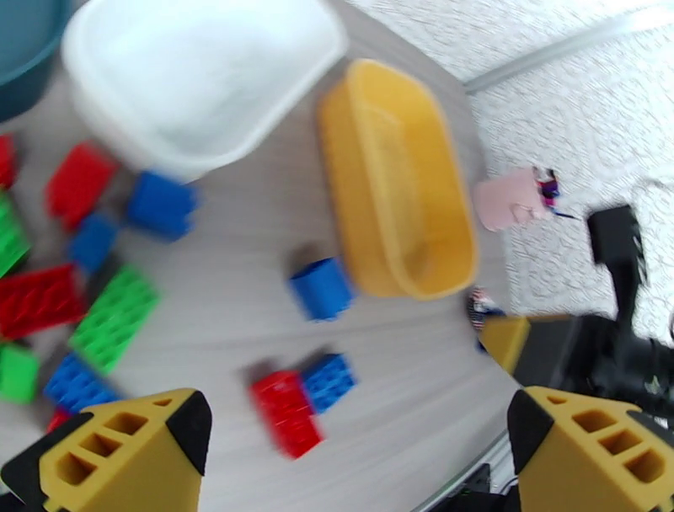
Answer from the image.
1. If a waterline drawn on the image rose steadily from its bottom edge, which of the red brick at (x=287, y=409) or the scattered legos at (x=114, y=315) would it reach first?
the red brick
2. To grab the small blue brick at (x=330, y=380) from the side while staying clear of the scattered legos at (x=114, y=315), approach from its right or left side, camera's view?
right
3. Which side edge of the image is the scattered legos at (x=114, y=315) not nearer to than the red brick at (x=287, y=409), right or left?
right
